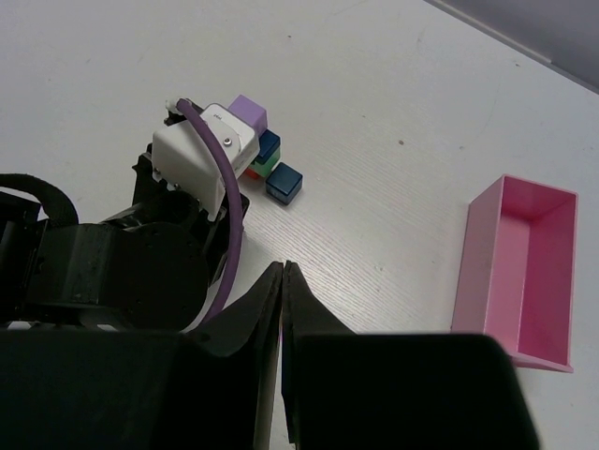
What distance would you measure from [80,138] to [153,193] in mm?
232

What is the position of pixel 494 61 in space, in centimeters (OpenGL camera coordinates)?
(25.9, 22.5, -48.2)

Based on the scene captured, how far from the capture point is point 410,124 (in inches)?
17.69

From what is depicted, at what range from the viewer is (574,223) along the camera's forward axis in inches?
13.39

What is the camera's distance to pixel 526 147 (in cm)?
44.4

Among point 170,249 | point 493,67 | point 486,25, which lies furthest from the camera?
point 486,25

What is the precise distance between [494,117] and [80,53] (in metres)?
0.536

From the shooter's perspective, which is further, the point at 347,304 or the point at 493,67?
the point at 493,67

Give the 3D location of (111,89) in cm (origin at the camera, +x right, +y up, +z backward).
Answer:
(-23.4, 17.6, -45.2)

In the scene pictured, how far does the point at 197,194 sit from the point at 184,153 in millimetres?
32

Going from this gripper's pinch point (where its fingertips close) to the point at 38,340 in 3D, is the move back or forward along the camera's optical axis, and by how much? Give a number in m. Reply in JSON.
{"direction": "back", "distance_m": 0.116}

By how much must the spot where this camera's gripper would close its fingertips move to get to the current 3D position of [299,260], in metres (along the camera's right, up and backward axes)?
(0.005, -0.015, -0.244)

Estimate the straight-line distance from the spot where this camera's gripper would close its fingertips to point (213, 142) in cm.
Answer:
10.8

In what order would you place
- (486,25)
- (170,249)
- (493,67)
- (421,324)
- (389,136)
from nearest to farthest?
(170,249), (421,324), (389,136), (493,67), (486,25)

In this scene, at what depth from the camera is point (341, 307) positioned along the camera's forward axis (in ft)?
1.244

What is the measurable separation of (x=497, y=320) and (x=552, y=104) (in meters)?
0.293

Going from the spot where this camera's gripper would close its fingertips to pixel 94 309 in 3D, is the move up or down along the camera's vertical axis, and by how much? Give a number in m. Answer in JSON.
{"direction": "down", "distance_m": 0.020}

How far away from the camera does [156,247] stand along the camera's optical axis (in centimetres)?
17.8

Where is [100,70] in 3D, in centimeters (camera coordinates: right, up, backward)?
(-25.3, 20.3, -46.1)

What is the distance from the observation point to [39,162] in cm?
41.9

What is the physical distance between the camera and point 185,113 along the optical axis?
0.226 metres

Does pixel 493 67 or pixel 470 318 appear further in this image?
pixel 493 67

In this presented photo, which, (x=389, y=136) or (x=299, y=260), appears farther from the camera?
(x=389, y=136)

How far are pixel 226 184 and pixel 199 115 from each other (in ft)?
0.181

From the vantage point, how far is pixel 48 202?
0.633ft

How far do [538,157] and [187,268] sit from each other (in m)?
0.442

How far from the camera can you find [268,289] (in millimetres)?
111
